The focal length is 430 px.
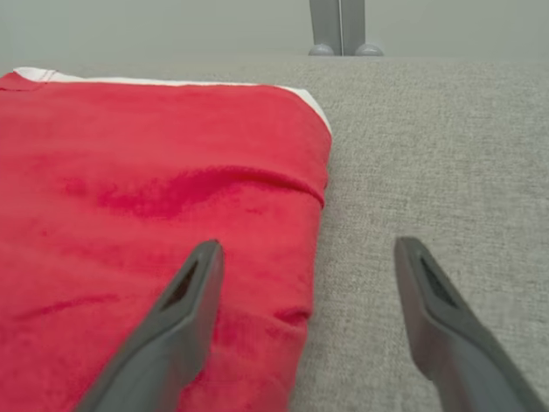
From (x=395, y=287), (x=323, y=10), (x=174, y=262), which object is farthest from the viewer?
(x=323, y=10)

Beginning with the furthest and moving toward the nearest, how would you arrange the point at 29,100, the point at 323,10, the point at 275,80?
the point at 323,10
the point at 275,80
the point at 29,100

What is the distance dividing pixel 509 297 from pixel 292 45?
557 mm

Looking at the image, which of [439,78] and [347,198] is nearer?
[347,198]

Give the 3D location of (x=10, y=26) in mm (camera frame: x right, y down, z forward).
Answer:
(-461, -314, 770)

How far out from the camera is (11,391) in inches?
3.84

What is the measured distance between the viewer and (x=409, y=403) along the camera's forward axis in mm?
112

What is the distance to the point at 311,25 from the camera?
59.3cm

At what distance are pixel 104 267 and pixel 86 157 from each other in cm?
4.6

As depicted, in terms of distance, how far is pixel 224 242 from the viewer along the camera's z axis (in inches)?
4.90

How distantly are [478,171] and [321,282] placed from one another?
8.5cm

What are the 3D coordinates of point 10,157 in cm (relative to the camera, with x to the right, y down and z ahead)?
(-8.4, -1.5, 13.9)

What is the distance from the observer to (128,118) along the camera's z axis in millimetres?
163

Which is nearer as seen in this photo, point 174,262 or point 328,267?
point 174,262

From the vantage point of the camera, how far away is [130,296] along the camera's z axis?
102mm

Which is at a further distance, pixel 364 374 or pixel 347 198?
pixel 347 198

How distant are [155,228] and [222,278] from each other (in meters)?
0.04

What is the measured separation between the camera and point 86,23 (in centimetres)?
71.1

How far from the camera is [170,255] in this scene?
0.384 ft

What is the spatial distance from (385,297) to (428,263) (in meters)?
0.04

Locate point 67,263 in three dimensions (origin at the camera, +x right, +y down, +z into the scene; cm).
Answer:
(-5.2, 1.5, 10.9)

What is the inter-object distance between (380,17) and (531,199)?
0.46m

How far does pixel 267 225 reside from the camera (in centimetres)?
13.1
